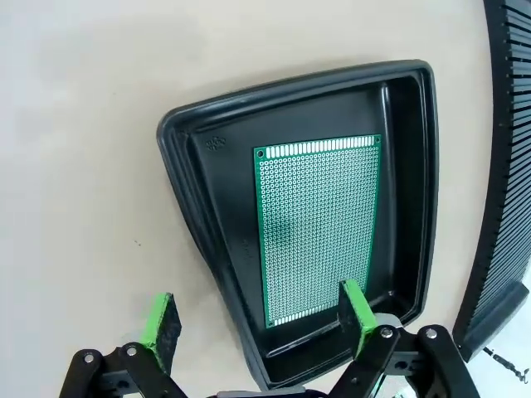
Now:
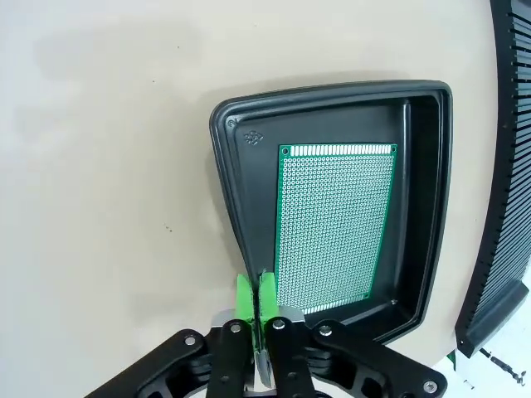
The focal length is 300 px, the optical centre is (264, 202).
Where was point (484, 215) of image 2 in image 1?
[481, 218]
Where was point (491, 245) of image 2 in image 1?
[488, 247]
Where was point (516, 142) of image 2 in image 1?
[513, 140]
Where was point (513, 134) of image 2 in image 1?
[510, 133]
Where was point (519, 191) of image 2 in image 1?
[517, 191]
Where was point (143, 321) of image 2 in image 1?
[120, 334]
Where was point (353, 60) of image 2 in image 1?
[332, 58]
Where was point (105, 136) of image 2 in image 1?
[70, 150]
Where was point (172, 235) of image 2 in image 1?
[143, 248]
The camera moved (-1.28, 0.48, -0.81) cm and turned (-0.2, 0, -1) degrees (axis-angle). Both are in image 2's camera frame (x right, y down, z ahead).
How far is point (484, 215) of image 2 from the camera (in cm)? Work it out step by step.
Match in image 1: (481, 218)
Lens distortion: too large to triangulate
Depth ≈ 25.7 cm
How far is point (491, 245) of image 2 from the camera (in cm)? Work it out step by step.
Match in image 1: (488, 247)
Lens distortion: too large to triangulate
Depth ≈ 26.0 cm
